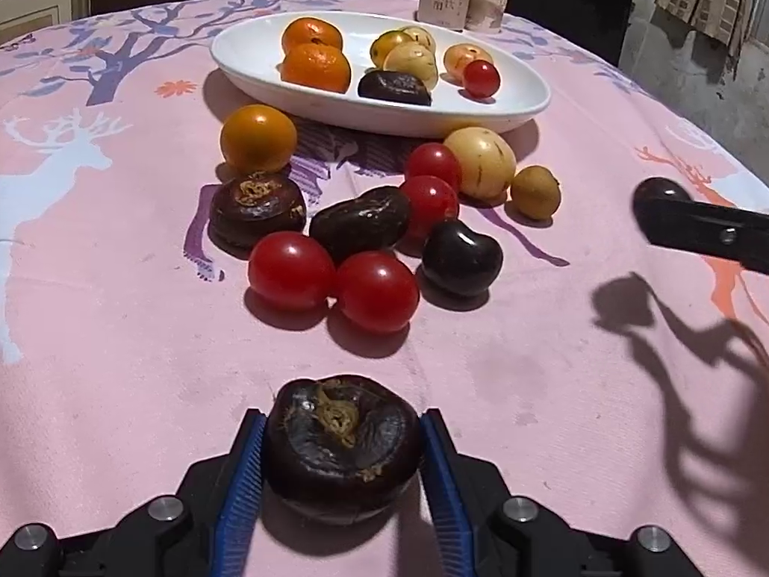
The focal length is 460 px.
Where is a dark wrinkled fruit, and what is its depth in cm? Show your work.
Location: (341, 439)
Edges: (265, 440), (419, 459)
Apparent size = sqrt((419 - 265)^2 + (459 - 440)^2) = 155 px
True size: about 3.8 cm
Depth = focal length * true size / apparent size = 460 * 3.8 / 155 = 11.3 cm
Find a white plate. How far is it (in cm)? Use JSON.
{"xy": [246, 51], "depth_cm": 32.3}
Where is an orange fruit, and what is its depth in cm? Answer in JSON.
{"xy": [312, 65], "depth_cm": 25.2}
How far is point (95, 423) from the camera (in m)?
0.127
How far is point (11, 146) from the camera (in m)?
0.236
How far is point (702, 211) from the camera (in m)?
0.122
